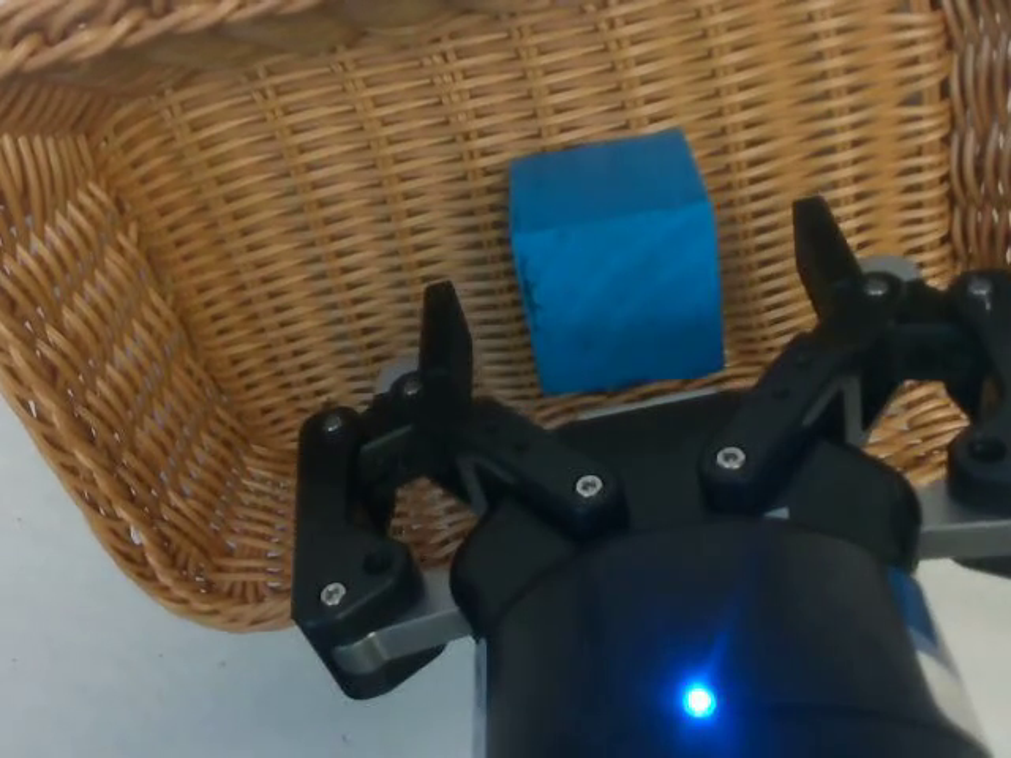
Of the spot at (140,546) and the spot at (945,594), the spot at (945,594) is lower.
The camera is twenty-eight centimetres above the tabletop.
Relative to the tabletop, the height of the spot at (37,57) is six centimetres.
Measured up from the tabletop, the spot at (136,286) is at two centimetres.
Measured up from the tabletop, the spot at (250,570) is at five centimetres.
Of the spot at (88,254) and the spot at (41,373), the spot at (88,254) is lower.
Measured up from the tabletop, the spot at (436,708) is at zero centimetres.
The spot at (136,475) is five centimetres above the tabletop.
